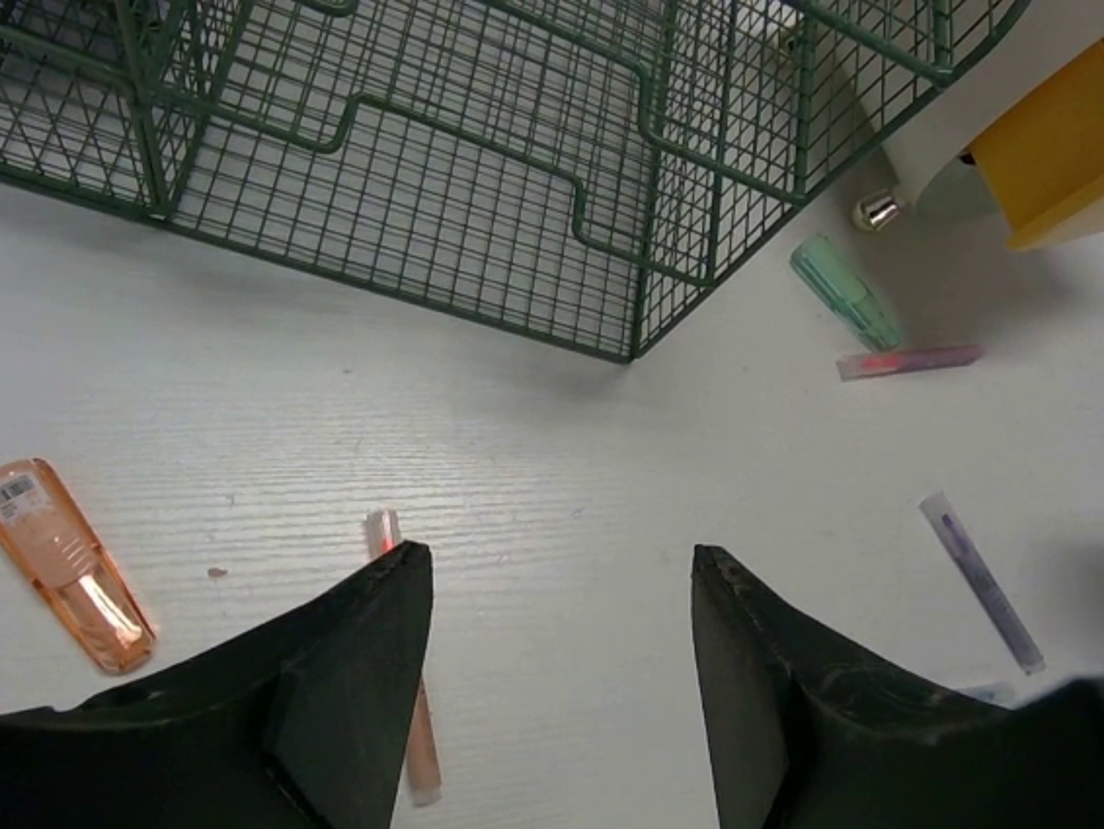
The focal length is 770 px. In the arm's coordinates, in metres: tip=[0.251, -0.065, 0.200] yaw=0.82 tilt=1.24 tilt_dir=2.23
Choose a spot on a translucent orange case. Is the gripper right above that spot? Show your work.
Translucent orange case: pixel (26, 506)
Where the gripper would land: (388, 650)
Offset right in the image: about -0.134 m
Offset up in the image: about 0.044 m
Image right, in the arm's axes = (cos(yaw), sin(yaw)) = (cos(0.82), sin(0.82)) = (0.682, 0.731)
Image up, in the arm's axes = (-sin(yaw), cos(yaw)) = (-0.731, 0.682)
Move = offset right * image right + offset up * image up = -0.134 * (0.682, 0.731) + 0.044 * (-0.731, 0.682) = (-0.124, -0.068) m
New position = tip + move = (0.251, -0.065) + (-0.124, -0.068) = (0.127, -0.133) m
Length of the move = sqrt((-0.124)^2 + (-0.068)^2) = 0.141 m
Lined up (within 0.02 m)? 0.141 >= 0.02, so no
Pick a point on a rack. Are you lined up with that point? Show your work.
Rack: pixel (586, 141)
Where the gripper would land: (388, 650)
Offset right in the image: about 0.082 m
Offset up in the image: about 0.278 m
Image right, in the arm's axes = (cos(yaw), sin(yaw)) = (cos(0.82), sin(0.82)) = (0.682, 0.731)
Image up, in the arm's axes = (-sin(yaw), cos(yaw)) = (-0.731, 0.682)
Move = offset right * image right + offset up * image up = 0.082 * (0.682, 0.731) + 0.278 * (-0.731, 0.682) = (-0.147, 0.250) m
New position = tip + move = (0.251, -0.065) + (-0.147, 0.250) = (0.104, 0.185) m
Length of the move = sqrt((-0.147)^2 + 0.250^2) = 0.290 m
Lined up (within 0.02 m)? 0.290 >= 0.02, so no
